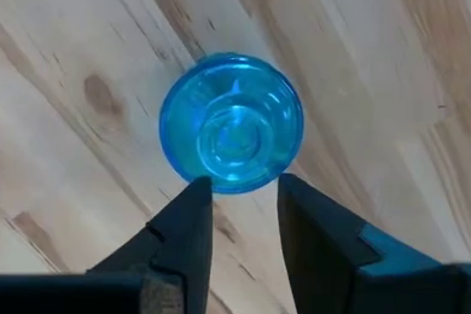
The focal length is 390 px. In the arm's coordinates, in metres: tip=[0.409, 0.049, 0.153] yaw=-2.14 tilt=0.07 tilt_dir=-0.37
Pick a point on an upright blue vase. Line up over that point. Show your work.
Upright blue vase: at (230, 139)
Going straight down, the gripper lands at: (234, 123)
Error right in the picture ≈ -0.002 m
Error up in the picture ≈ -0.007 m
Picture right, in the arm's axes = (cos(yaw), sin(yaw)) = (cos(-2.14), sin(-2.14)) = (-0.539, -0.842)
Picture up, in the arm's axes = (-sin(yaw), cos(yaw)) = (0.842, -0.539)
Move = error right · picture right + error up · picture up = -0.002 · (-0.539, -0.842) + (-0.007) · (0.842, -0.539) = (-0.005, 0.005) m
Target = tip + move = (0.409, 0.049) + (-0.005, 0.005) = (0.404, 0.054) m
Distance to move = √((-0.005)² + 0.005²) = 0.007 m
Lined up to begin with (within 0.02 m)? 0.007 < 0.02, so yes
